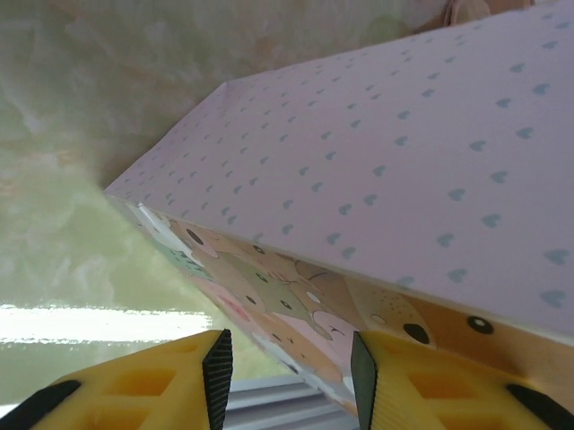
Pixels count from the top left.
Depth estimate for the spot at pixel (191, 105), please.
It's about 9.0 in away.
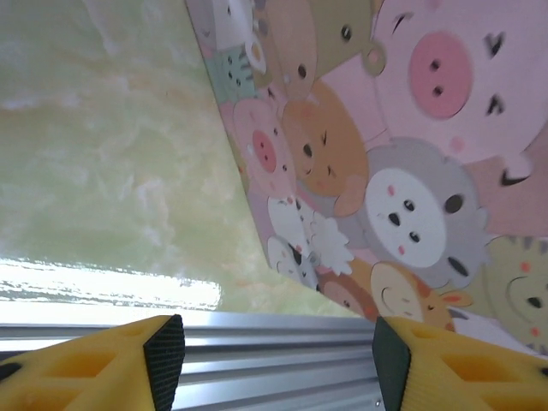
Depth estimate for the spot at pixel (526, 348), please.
It's about 5.2 in away.
